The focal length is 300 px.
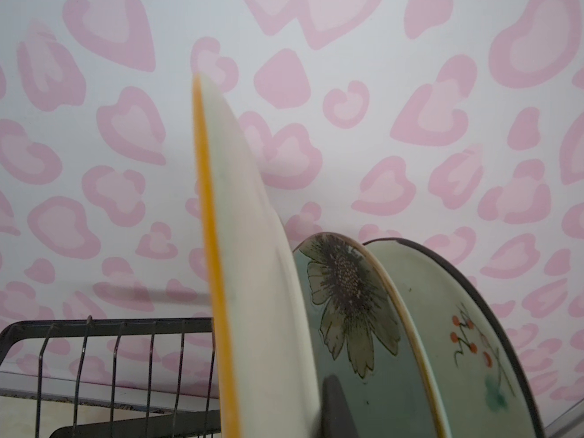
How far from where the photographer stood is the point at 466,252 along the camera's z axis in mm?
340

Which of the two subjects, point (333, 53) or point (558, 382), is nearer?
point (333, 53)

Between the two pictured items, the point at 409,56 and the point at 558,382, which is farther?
the point at 558,382

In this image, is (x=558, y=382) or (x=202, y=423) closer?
(x=202, y=423)

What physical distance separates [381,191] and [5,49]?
340 mm

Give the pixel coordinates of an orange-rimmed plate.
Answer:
(253, 259)

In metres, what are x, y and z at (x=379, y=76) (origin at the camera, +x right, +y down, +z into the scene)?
(0.075, -0.113, 0.256)

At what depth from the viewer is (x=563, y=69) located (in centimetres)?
25.4

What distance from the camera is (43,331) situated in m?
0.220

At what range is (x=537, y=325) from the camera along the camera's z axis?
398 mm

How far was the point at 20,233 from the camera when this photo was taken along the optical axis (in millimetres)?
317

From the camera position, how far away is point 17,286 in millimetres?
351

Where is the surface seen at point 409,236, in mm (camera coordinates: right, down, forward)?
(131, 18, 330)

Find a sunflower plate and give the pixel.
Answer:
[350, 309]

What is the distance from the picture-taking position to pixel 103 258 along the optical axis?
33.5cm

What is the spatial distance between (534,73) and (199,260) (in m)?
0.362

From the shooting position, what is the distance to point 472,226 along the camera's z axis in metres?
0.324

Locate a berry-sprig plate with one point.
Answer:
[464,351]

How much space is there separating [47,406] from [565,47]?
674 millimetres

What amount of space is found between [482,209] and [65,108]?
410 mm
